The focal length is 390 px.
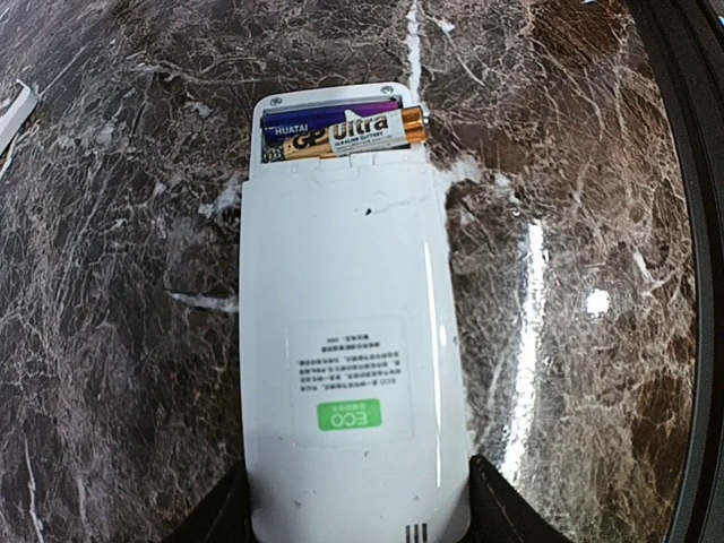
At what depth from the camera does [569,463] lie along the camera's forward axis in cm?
9.2

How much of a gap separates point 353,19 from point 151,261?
0.130 metres

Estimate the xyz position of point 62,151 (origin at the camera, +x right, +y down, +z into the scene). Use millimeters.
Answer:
(-141, -59, 146)

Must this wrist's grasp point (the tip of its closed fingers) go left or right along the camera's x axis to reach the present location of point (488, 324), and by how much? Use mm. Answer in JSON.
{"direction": "right", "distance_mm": 36}

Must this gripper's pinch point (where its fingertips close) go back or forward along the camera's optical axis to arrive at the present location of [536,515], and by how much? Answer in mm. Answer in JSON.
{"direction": "back", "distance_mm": 32}

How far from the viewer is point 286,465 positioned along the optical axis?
83 millimetres

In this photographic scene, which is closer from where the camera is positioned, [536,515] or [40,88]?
[536,515]

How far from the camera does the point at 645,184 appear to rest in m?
0.112

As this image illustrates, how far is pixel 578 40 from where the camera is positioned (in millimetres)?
132

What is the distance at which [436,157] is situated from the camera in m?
0.122

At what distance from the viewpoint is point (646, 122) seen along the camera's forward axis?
0.118 meters

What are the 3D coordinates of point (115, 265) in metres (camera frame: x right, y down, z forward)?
(-0.087, -0.003, 0.124)

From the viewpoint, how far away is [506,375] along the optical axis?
102 mm

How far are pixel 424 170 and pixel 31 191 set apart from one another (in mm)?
182

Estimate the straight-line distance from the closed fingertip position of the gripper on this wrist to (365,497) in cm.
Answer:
1.3

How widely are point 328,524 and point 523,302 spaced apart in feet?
0.263

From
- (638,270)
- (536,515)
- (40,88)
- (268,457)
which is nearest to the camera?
(536,515)

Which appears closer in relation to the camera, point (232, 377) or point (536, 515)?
point (536, 515)

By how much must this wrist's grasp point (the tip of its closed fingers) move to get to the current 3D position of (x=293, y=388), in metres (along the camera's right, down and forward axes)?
(-0.016, -0.027, -0.004)

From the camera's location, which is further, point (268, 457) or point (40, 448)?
point (40, 448)

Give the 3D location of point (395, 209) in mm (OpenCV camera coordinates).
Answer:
(11, -16, 99)

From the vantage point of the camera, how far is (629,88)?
12.3 centimetres

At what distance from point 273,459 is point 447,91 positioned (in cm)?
13.1

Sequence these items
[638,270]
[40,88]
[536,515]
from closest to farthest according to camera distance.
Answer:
[536,515]
[638,270]
[40,88]

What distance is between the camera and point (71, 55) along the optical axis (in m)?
0.170

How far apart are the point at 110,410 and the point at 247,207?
8.5cm

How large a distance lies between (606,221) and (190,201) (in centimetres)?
14.3
